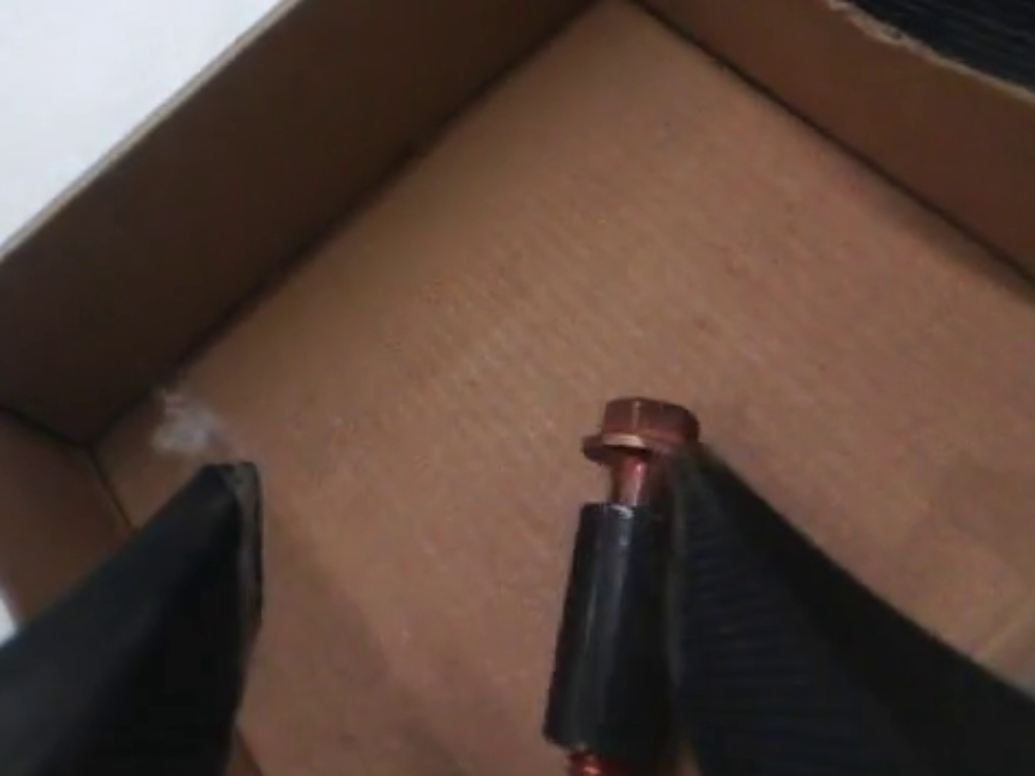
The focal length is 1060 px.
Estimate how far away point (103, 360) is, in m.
0.21
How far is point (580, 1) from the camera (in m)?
0.23
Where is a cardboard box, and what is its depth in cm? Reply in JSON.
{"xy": [558, 153], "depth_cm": 21.4}
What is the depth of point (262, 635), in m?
0.19
